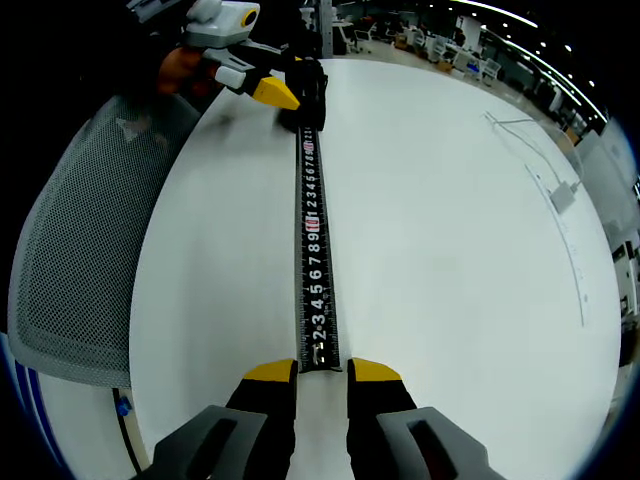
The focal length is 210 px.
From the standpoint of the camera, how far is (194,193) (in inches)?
7.51

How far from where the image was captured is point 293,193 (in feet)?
0.595

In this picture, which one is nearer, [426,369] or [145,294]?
[426,369]

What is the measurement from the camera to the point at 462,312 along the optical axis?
0.137 m

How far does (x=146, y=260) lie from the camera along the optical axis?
0.163m

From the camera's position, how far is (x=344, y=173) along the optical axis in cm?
18.8

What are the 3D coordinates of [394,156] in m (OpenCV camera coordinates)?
(0.076, -0.103, 0.197)

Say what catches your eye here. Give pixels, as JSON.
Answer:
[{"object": "grey mesh chair", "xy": [69, 250]}]

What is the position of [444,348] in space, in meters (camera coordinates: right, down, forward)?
(0.091, 0.070, 0.128)

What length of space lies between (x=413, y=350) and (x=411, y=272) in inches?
2.31

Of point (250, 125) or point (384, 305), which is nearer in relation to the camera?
point (384, 305)

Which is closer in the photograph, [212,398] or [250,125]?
[212,398]

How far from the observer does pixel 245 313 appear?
14.4 cm

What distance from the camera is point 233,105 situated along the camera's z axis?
26.4 cm

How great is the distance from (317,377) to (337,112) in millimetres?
289

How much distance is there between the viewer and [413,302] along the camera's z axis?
142 mm

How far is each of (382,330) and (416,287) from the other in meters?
0.042

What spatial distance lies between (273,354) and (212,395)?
0.210 feet
